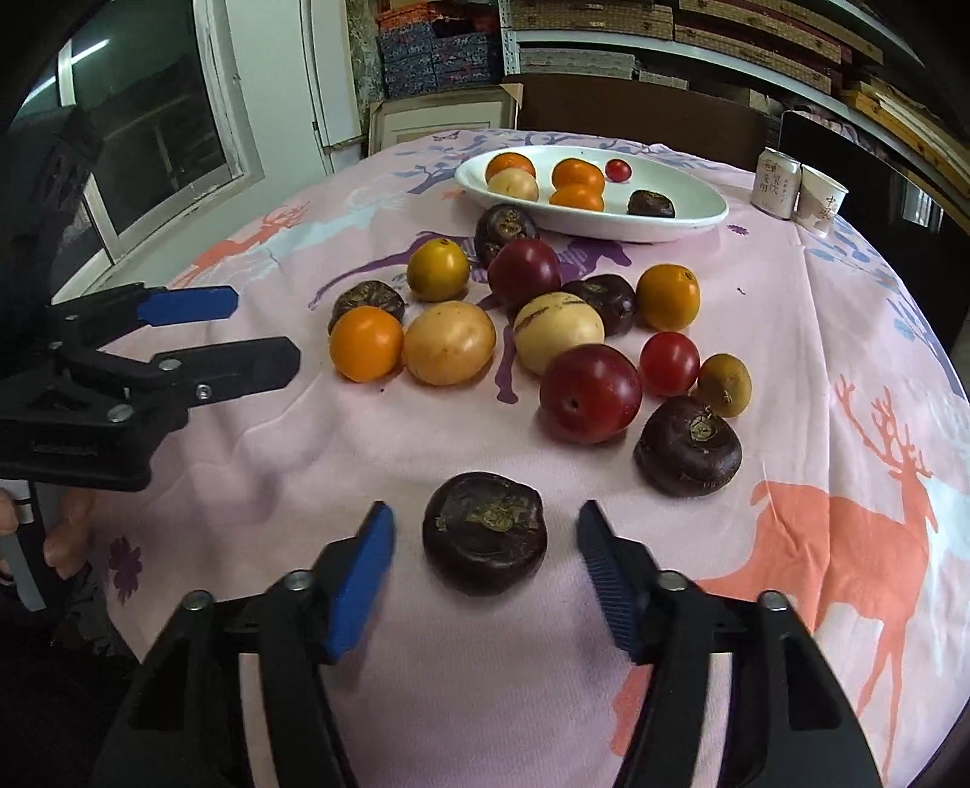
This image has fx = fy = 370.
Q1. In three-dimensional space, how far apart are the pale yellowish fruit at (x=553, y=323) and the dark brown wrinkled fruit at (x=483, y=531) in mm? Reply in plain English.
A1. Roughly 91 millimeters.

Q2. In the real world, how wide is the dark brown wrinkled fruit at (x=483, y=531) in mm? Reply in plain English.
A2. About 37 millimeters across.

